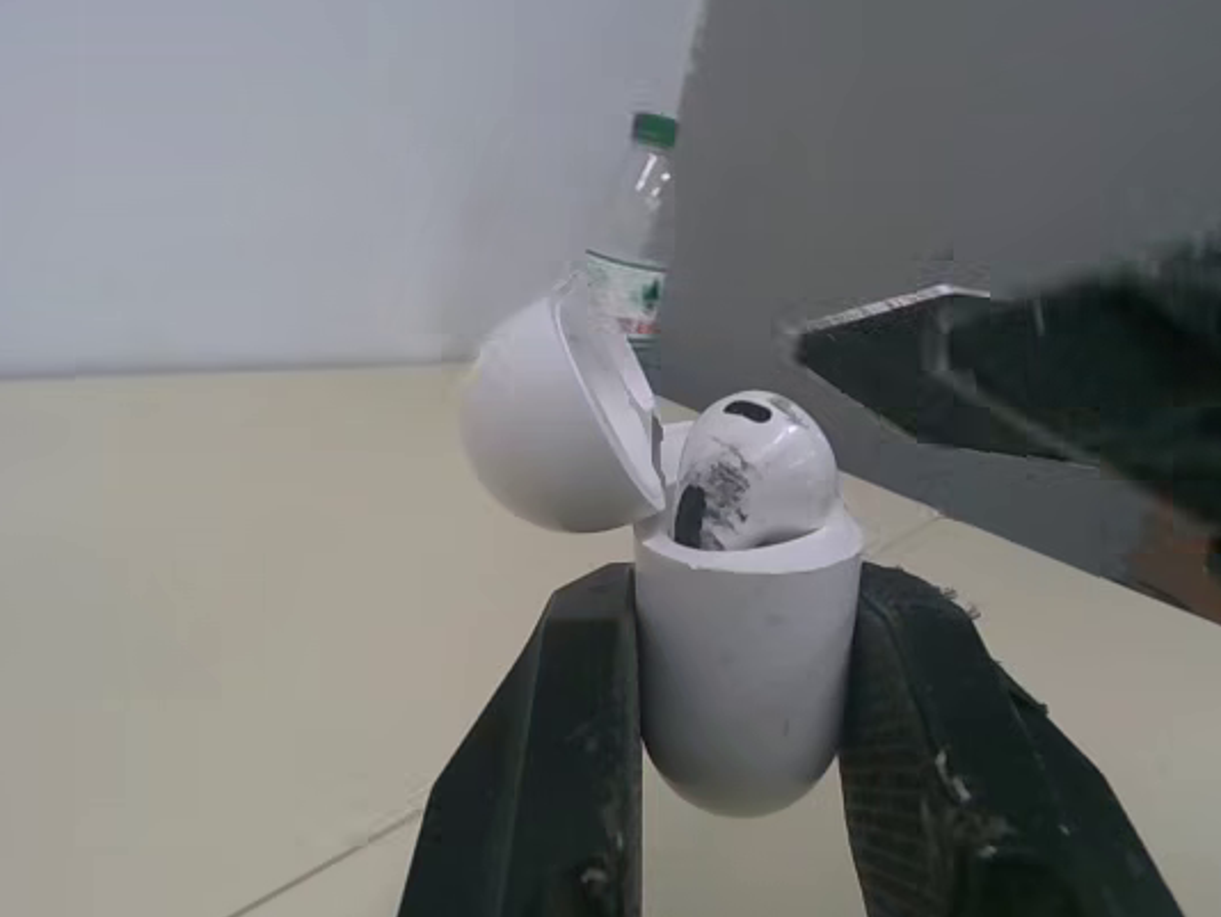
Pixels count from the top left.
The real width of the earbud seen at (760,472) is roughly 1.3 cm.
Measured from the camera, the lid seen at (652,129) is 66.5 cm away.
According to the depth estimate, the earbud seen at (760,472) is 7.5 cm from the camera.
